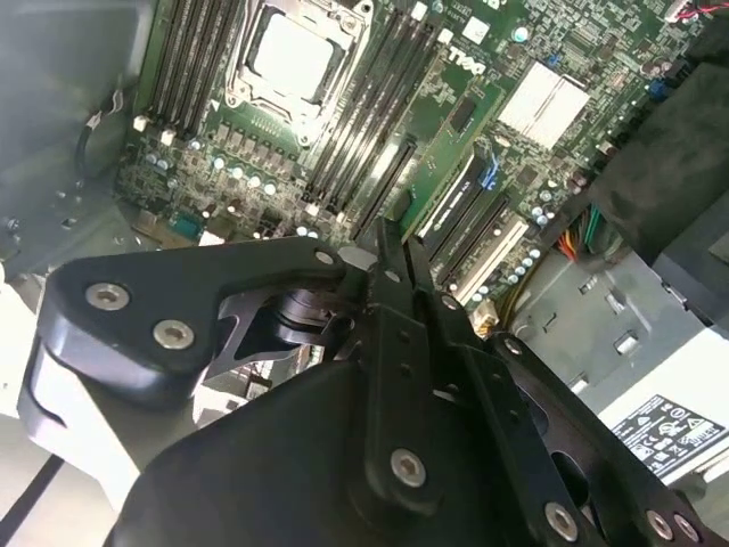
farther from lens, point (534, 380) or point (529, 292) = Point (529, 292)
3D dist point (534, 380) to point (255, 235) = 279 millimetres
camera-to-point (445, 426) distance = 88 millimetres
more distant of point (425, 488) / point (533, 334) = Point (533, 334)
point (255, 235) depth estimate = 355 millimetres
